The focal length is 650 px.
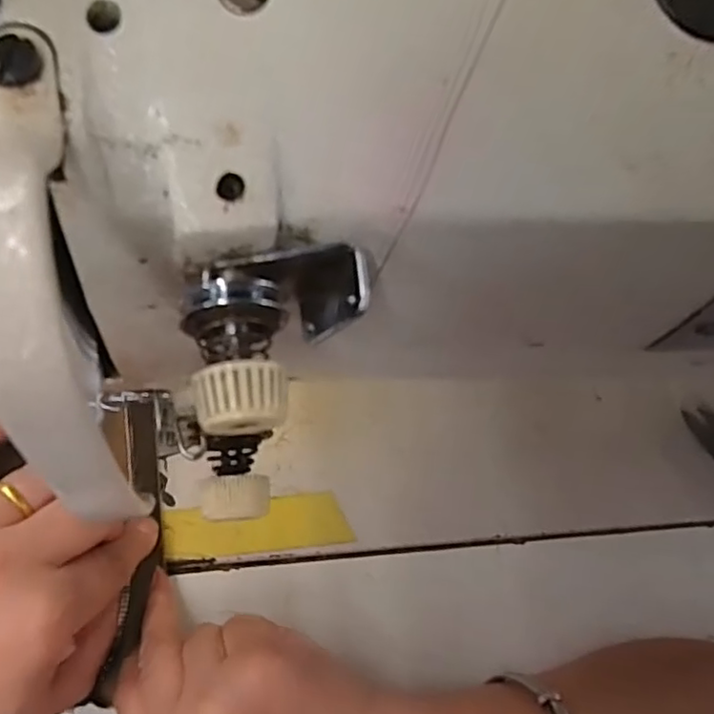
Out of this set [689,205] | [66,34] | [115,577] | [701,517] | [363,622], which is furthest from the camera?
[701,517]

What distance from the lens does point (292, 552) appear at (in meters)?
0.30

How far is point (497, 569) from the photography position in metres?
0.31

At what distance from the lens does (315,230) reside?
0.11 metres

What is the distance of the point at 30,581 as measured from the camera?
0.19 metres

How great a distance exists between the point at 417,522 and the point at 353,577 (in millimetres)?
41

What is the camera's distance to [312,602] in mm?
288

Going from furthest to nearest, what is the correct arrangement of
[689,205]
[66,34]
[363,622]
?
[363,622] → [689,205] → [66,34]

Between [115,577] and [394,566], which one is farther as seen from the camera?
[394,566]

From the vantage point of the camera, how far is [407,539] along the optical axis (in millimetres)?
308

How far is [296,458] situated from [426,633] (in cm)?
10.2

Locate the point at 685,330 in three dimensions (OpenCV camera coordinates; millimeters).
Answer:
(65, -3, 146)

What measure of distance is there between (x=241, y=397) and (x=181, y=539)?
0.707 ft

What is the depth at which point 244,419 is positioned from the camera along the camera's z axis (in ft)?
0.32

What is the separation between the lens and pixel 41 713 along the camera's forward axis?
20.4cm

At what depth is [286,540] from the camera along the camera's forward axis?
296mm

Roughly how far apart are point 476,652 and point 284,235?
0.25 m

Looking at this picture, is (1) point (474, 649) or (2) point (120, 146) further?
(1) point (474, 649)

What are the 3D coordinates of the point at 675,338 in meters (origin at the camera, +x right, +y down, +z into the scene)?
(0.064, -0.002, 0.149)

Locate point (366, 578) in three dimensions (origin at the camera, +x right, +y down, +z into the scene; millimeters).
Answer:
(4, 106, 299)

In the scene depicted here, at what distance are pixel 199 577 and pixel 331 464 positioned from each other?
0.08m

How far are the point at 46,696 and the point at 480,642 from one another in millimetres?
192

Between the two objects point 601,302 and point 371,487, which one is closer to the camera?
point 601,302
